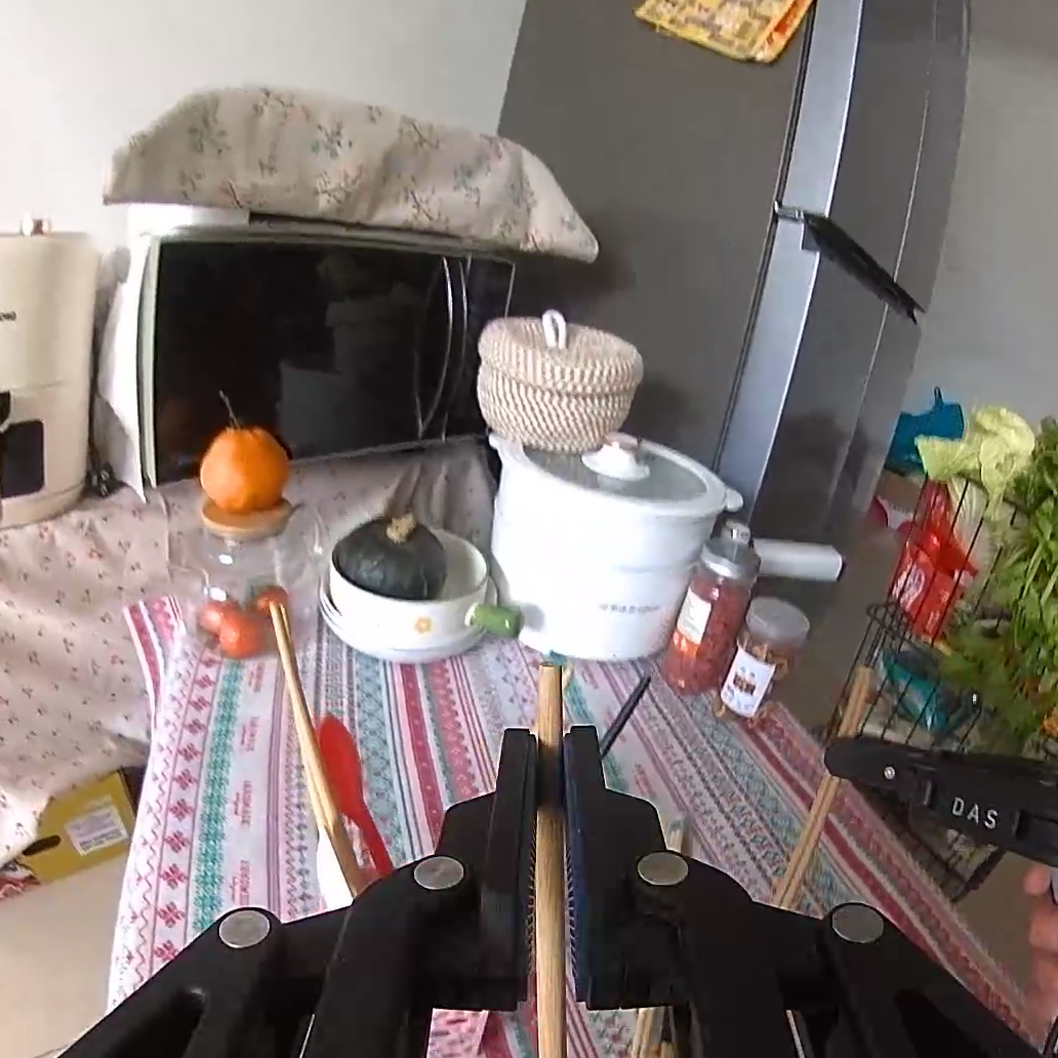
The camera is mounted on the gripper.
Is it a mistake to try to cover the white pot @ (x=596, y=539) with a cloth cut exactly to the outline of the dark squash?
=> yes
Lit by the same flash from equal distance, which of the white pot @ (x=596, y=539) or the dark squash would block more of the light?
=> the white pot
